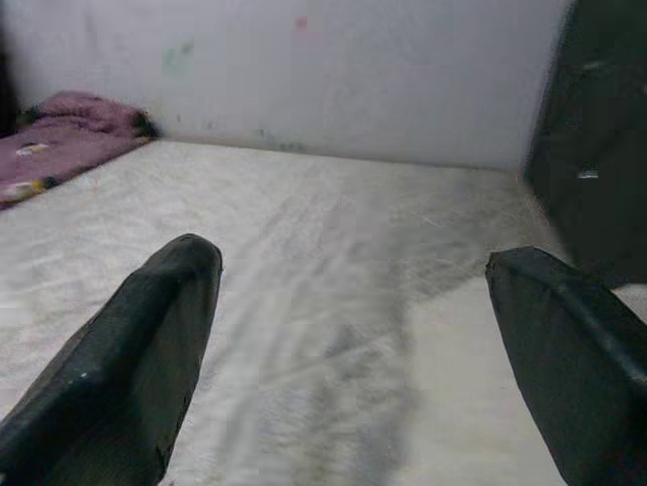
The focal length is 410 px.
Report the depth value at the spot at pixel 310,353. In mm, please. 613 mm
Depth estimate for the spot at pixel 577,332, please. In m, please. 0.068 m
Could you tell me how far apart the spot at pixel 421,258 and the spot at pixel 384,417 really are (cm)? 37.8 cm
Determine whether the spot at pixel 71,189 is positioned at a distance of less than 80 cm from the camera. No
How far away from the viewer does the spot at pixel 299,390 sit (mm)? 557 mm
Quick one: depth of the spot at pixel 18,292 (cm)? 73.5 cm
